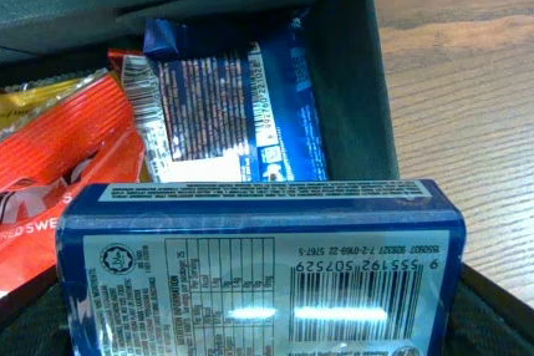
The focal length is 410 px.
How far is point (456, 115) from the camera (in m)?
0.224
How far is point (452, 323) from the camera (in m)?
0.079
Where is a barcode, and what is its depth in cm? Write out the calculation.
Position in the image: (352, 306)
Edges: (291, 305), (415, 303)
Span in pixels = sqrt((415 - 291)^2 + (305 - 303)^2) = 124 px
Actual span ≈ 2.4 cm
Distance from the camera = focal length * actual span / span in pixels = 410 * 2.4 / 124 = 7.9 cm
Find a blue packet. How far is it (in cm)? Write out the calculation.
Position in the image: (234, 81)
Edges: (161, 101), (314, 100)
Span in pixels = sqrt((314 - 161)^2 + (101 - 100)^2) = 153 px
Actual span ≈ 6.2 cm
Distance from the camera = focal length * actual span / span in pixels = 410 * 6.2 / 153 = 16.6 cm
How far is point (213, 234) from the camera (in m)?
0.073
